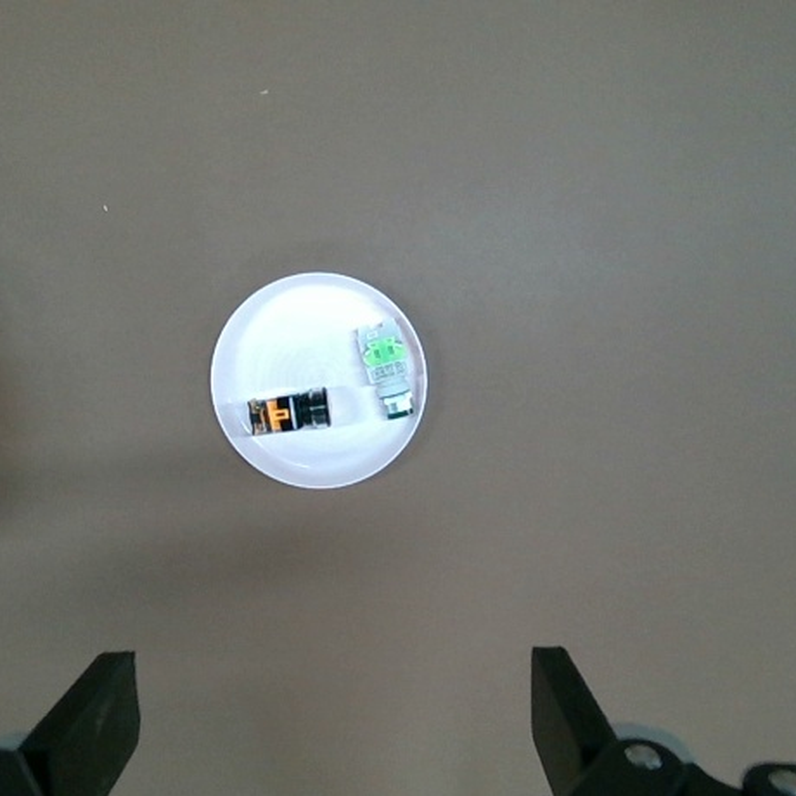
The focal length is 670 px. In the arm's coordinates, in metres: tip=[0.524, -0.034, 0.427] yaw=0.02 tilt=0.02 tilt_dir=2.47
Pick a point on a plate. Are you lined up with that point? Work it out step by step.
Plate: at (322, 329)
Spot straight below the gripper: (369, 436)
Gap right in the picture: about -0.039 m
Gap up in the picture: about 0.094 m
Picture right, in the arm's axes = (cos(yaw), sin(yaw)) = (cos(0.02), sin(0.02)) = (1.000, 0.020)
Picture up, in the arm's axes = (-sin(yaw), cos(yaw)) = (-0.020, 1.000)
Move = gap right * picture right + gap up * picture up = -0.039 * (1.000, 0.020) + 0.094 * (-0.020, 1.000) = (-0.041, 0.093) m
Goal = tip + move = (0.524, -0.034) + (-0.041, 0.093) = (0.483, 0.059) m
Length of the move = sqrt((-0.041)^2 + 0.093^2) = 0.102 m
Lined up (within 0.02 m)? 0.102 >= 0.02, so no
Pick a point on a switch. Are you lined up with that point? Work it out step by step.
Switch: at (288, 416)
Spot straight below the gripper: (369, 436)
Gap right in the picture: about -0.071 m
Gap up in the picture: about 0.019 m
Picture right, in the arm's axes = (cos(yaw), sin(yaw)) = (cos(0.02), sin(0.02)) = (1.000, 0.020)
Picture up, in the arm's axes = (-sin(yaw), cos(yaw)) = (-0.020, 1.000)
Move = gap right * picture right + gap up * picture up = -0.071 * (1.000, 0.020) + 0.019 * (-0.020, 1.000) = (-0.071, 0.018) m
Goal = tip + move = (0.524, -0.034) + (-0.071, 0.018) = (0.453, -0.016) m
Length of the move = sqrt((-0.071)^2 + 0.018^2) = 0.073 m
Lined up (within 0.02 m)? 0.073 >= 0.02, so no
